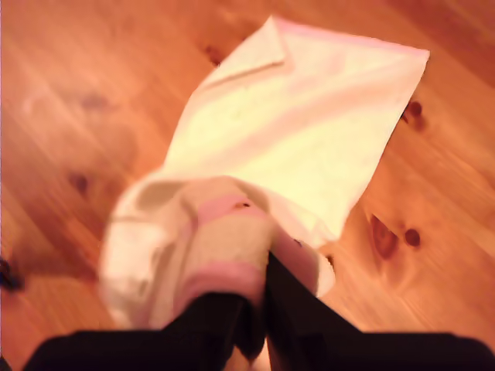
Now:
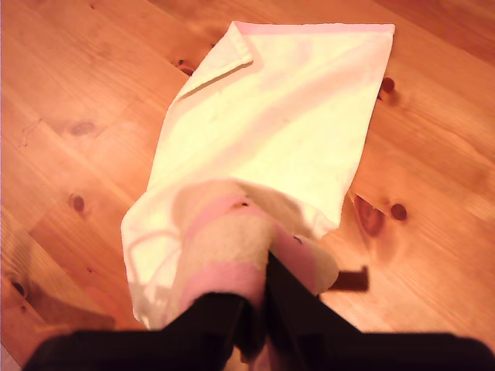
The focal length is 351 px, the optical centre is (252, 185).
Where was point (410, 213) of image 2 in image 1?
[423, 240]
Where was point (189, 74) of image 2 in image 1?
[216, 64]
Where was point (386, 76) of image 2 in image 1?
[414, 100]
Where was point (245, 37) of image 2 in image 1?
[281, 35]
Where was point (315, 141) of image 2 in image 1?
[338, 154]
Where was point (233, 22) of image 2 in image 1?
[271, 17]
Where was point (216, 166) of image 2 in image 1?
[235, 165]
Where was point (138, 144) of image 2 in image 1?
[154, 129]
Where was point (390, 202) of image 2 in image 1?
[406, 227]
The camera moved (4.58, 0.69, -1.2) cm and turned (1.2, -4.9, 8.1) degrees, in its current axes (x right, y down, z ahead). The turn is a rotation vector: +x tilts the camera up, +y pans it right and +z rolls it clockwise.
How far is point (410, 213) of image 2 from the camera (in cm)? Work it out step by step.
Match in image 1: (423, 240)
Lens distortion: small
With the camera's turn undone = (423, 240) rotated by (-1.2, 4.9, -8.1) degrees = (469, 222)
Parallax in x = 469 - 410 = 59 px
Pixels from centre = 469 - 252 = 217 px
Depth = (focal length · move right - pixels from centre · move ahead) / parallax = (351 · 4.58 - 217 · (-1.2)) / 59 = (1607.58 - (-260.4)) / 59 = 1867.98 / 59 = 31.7 cm
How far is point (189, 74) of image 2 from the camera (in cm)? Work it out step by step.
Match in image 1: (216, 64)
Lens distortion: small
With the camera's turn undone = (216, 64) rotated by (-1.2, 4.9, -8.1) degrees = (230, 77)
Parallax in x = 230 - 189 = 41 px
Pixels from centre = 230 - 252 = -22 px
Depth = (focal length · move right - pixels from centre · move ahead) / parallax = (351 · 4.58 - (-22) · (-1.2)) / 41 = (1607.58 - 26.4) / 41 = 1581.18 / 41 = 38.6 cm
